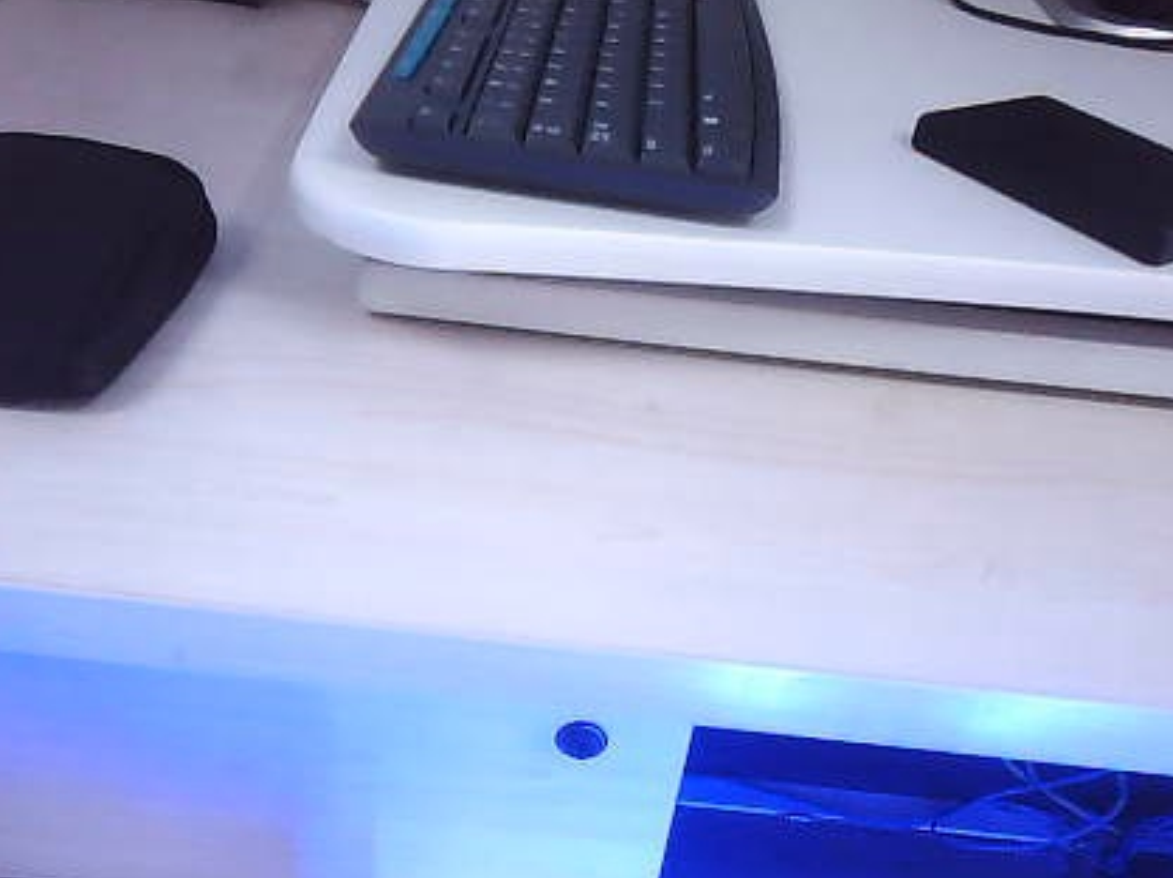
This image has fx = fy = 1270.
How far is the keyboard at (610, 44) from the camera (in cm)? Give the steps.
Physical span ~ 14.6 cm
Endpoints: (416, 15), (773, 69)
Span in pixels = sqrt((773 - 416)**2 + (69 - 15)**2) = 361 px
Distance from the camera = focal length * physical span / span in pixels = 1270 * 14.6 / 361 = 51.4 cm
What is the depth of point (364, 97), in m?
0.47
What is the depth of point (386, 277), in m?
0.44
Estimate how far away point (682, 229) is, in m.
0.42
